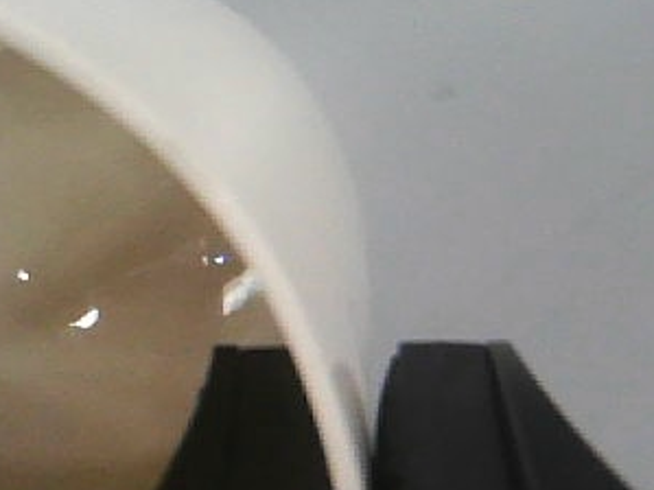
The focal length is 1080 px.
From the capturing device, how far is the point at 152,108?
95mm

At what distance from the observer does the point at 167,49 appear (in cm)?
12.7

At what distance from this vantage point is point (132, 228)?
0.174 metres

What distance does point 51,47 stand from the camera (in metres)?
0.091

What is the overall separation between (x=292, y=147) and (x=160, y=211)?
3.1 cm

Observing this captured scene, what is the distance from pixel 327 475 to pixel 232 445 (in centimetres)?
1.0

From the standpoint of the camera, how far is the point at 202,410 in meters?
0.105

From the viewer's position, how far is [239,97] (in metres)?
0.163

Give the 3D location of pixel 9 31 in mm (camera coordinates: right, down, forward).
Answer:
(-26, -18, 90)

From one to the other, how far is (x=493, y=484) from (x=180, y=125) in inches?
1.62

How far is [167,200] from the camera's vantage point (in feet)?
0.565

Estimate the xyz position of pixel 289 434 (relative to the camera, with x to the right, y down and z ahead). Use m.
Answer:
(-0.003, 0.017, 0.099)

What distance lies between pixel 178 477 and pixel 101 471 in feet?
0.277

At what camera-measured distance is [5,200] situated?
175mm

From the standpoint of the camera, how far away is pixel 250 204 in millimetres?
99

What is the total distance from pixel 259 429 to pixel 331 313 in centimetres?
1.3

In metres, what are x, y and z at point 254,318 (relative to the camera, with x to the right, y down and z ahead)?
(-0.011, 0.011, 0.169)
